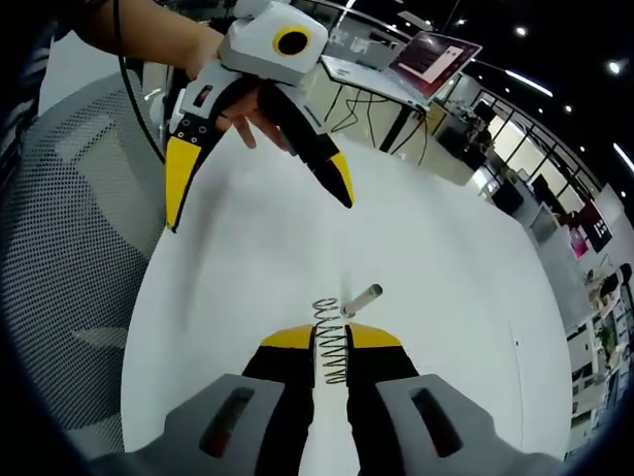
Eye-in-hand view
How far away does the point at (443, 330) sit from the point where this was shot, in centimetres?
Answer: Approx. 23.6 centimetres
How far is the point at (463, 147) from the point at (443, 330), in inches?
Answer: Approx. 210.6 inches
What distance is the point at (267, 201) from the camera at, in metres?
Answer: Approx. 0.279 metres
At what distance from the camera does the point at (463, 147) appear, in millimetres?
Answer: Approx. 3909 millimetres
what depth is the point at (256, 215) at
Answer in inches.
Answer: Approx. 10.2 inches
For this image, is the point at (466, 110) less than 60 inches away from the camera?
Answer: No
